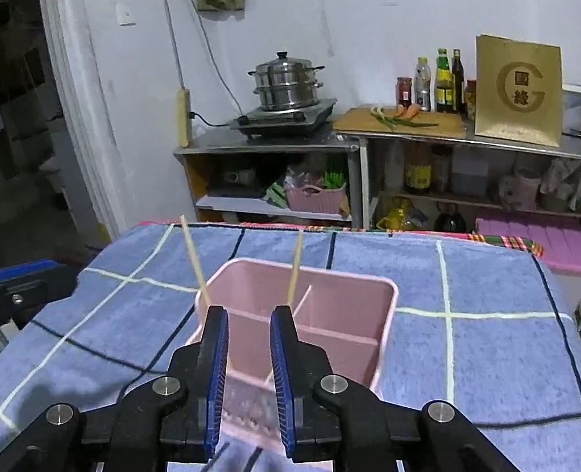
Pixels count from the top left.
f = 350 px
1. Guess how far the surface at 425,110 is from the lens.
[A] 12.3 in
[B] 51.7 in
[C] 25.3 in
[B] 51.7 in
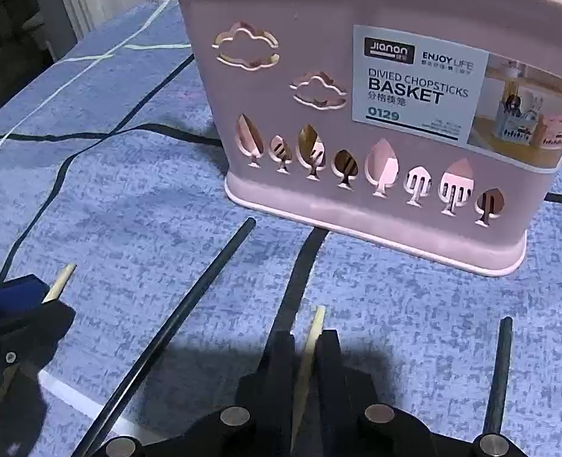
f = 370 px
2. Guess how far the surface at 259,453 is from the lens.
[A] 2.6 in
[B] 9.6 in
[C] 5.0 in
[A] 2.6 in
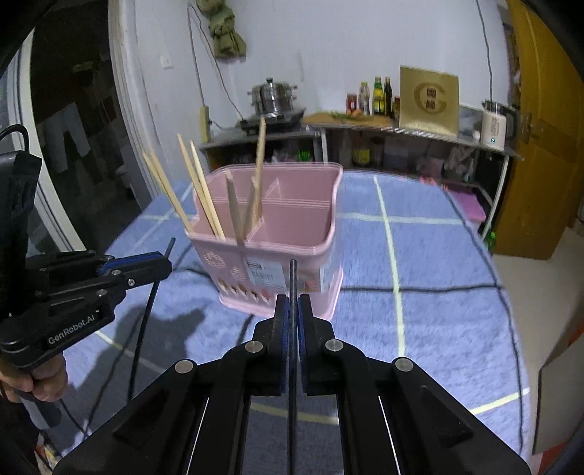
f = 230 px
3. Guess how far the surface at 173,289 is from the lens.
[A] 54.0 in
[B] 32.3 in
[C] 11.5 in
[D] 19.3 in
[C] 11.5 in
